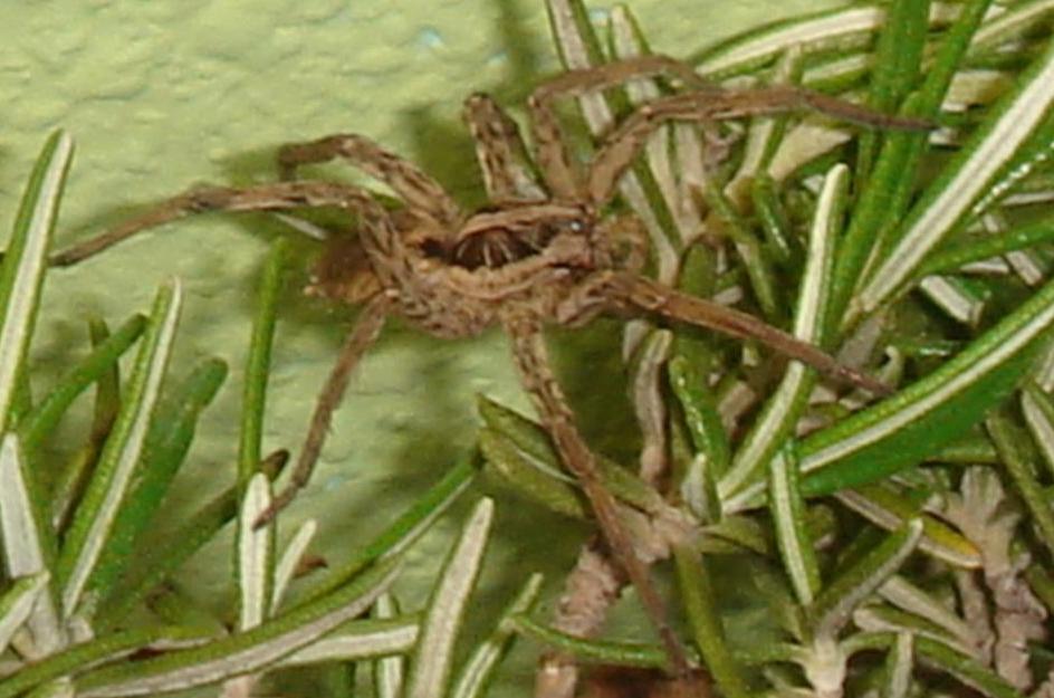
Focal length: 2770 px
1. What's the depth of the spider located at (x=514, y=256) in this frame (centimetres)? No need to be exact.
20
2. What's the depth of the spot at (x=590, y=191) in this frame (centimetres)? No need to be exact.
19
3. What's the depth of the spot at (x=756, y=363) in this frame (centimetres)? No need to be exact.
18
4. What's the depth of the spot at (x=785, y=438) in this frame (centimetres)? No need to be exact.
17
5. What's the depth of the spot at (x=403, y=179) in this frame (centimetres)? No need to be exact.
21
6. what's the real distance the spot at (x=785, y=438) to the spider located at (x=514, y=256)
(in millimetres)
40
